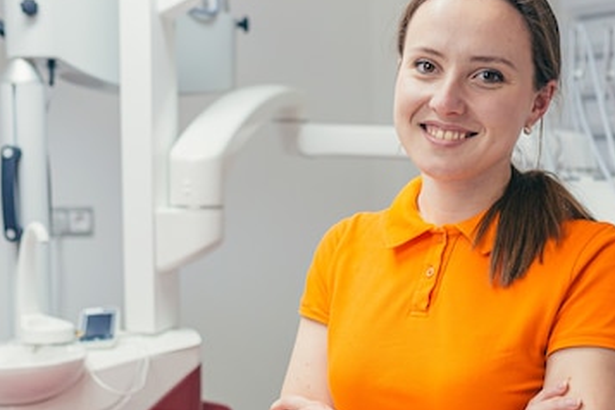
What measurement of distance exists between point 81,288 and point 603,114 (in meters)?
1.57

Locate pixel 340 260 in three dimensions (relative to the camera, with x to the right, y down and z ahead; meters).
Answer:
(0.05, 0.08, 1.33)

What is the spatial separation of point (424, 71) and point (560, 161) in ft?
4.17

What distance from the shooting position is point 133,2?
2174mm

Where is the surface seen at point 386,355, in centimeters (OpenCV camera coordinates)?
(10, 19, 119)

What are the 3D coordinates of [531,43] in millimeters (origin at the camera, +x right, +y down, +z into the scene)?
(293, -211, 1202)

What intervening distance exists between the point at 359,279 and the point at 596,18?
2.26m

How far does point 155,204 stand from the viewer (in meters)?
2.20

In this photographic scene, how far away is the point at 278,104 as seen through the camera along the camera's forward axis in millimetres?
2394

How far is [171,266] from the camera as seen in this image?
7.23 ft

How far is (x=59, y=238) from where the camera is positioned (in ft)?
9.04

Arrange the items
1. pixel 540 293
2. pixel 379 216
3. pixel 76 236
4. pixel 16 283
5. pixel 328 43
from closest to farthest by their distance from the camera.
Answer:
pixel 540 293 < pixel 379 216 < pixel 16 283 < pixel 76 236 < pixel 328 43

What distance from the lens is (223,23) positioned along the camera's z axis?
253cm

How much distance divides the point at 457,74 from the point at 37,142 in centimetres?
130

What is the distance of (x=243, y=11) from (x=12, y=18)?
115 centimetres

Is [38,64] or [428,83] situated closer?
[428,83]

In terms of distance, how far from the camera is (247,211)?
10.5ft

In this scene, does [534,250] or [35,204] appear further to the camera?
[35,204]

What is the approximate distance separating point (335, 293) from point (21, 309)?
91cm

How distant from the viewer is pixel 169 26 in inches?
87.3

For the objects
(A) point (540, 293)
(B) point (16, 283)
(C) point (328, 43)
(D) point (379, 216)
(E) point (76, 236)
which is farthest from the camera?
(C) point (328, 43)

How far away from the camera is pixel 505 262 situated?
1161mm
